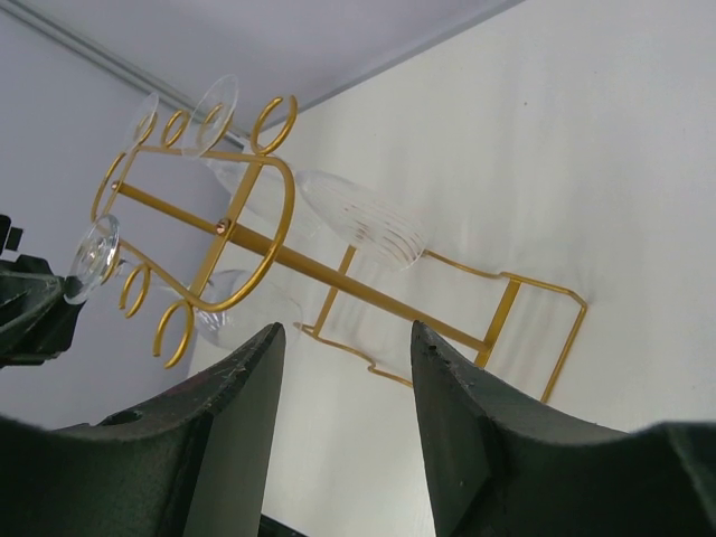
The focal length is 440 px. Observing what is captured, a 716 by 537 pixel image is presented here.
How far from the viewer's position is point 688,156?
15.23 inches

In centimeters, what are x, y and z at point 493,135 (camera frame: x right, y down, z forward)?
(16.8, -16.8, 53.9)

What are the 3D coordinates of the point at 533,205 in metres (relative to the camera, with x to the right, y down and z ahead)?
(0.190, -0.073, 0.475)

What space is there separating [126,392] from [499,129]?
0.799m

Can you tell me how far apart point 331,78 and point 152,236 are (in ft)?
1.566

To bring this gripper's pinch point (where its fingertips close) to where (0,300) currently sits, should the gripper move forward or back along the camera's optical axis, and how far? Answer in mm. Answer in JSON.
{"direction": "forward", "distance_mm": 179}

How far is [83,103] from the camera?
2.682ft

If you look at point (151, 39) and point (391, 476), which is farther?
point (151, 39)

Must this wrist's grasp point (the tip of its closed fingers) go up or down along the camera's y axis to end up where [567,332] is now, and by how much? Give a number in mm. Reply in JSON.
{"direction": "down", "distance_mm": 37}

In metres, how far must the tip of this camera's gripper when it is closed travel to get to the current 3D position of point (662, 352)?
0.329

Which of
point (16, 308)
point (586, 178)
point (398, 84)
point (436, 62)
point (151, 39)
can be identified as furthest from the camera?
point (151, 39)

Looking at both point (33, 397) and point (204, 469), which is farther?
point (33, 397)

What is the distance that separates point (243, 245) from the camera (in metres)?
0.228

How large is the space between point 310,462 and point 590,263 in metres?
0.415

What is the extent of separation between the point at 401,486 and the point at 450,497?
428mm

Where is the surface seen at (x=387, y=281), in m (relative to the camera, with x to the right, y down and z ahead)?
(0.039, 0.012, 0.582)

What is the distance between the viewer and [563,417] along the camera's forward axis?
7.6 cm

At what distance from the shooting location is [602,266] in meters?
0.407

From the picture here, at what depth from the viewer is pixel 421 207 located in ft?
1.913

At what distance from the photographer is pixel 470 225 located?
1.712 ft

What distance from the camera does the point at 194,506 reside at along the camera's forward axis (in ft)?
0.210

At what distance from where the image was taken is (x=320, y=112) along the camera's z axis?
0.832 m

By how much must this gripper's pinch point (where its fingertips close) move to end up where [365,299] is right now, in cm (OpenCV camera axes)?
(0.9, -0.2, 14.5)

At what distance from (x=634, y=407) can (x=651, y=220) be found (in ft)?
0.543

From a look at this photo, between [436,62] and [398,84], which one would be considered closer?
[436,62]

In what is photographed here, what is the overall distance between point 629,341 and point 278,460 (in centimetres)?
47.0

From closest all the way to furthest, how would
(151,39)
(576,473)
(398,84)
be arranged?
(576,473) < (398,84) < (151,39)
